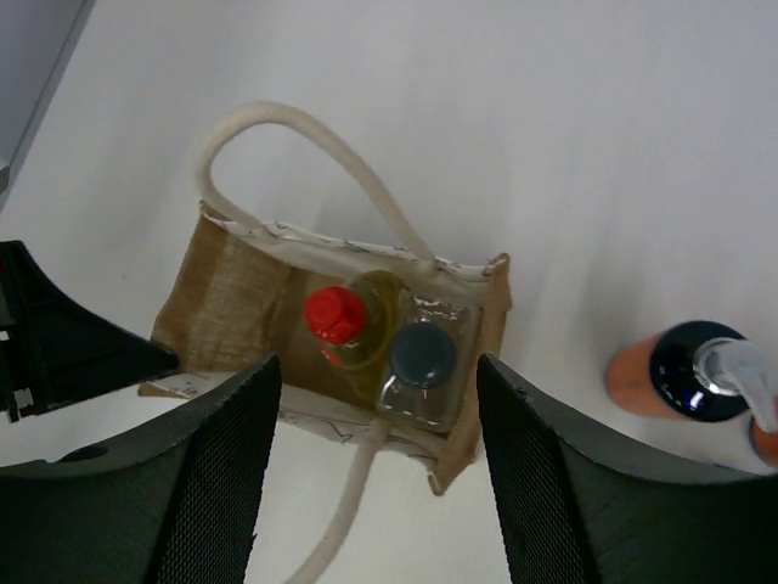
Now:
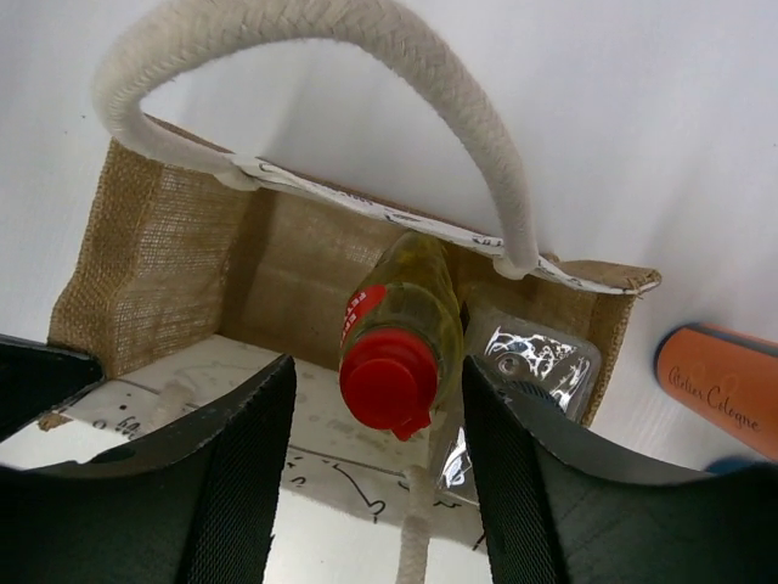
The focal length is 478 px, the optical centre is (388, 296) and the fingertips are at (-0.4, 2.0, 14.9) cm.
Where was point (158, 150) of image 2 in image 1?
[217, 203]
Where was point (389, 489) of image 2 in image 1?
[357, 430]
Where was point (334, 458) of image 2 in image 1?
[323, 417]
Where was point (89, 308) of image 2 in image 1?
[175, 323]
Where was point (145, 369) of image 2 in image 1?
[205, 373]
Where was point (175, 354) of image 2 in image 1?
[226, 372]
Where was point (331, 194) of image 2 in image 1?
[319, 242]
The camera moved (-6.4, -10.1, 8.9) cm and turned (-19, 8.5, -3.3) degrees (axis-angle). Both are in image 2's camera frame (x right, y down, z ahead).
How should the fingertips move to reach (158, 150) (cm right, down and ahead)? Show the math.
Same point in image 1: (217, 203)
Lens distortion: small
Without the rotation = (217, 203) rotated by (19, -8.5, 3.3) degrees = (111, -10)
Parallax in y = -10 - 150 = -160 px
Pixels from centre = -10 - 296 = -306 px
Depth = (focal length * move down - pixels from centre * move ahead) / parallax = (478 * (-10.1) - (-306) * 8.9) / (-160) = (-4827.8 - (-2723.4)) / (-160) = -2104.4 / (-160) = 13.2 cm
Right of the camera = (x - centre x) * depth / focal length = (158 - 388) * 13.2 / 478 = -6.4 cm
Down from the camera = (y - centre y) * depth / focal length = (150 - 296) * 13.2 / 478 = -4.0 cm
From the fingertips = (right, down, depth) - fingertips = (-6.4, -4.0, 13.2) - (-0.4, 2.0, 14.9) = (-6.0, -6.0, -1.7) cm
Would the fingertips close on that exact spot? no
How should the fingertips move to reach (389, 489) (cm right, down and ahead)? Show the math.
Same point in image 1: (357, 430)
Lens distortion: small
Without the rotation = (357, 430) rotated by (19, -8.5, 3.3) degrees = (283, 265)
Parallax in y = 265 - 489 = -224 px
Pixels from centre = 265 - 296 = -31 px
Depth = (focal length * move down - pixels from centre * move ahead) / parallax = (478 * (-10.1) - (-31) * 8.9) / (-224) = (-4827.8 - (-275.9)) / (-224) = -4551.9 / (-224) = 20.3 cm
Right of the camera = (x - centre x) * depth / focal length = (389 - 388) * 20.3 / 478 = 0.0 cm
Down from the camera = (y - centre y) * depth / focal length = (489 - 296) * 20.3 / 478 = 8.2 cm
From the fingertips = (right, down, depth) - fingertips = (0.0, 8.2, 20.3) - (-0.4, 2.0, 14.9) = (0.4, 6.2, 5.4) cm
Would the fingertips close on that exact spot? no
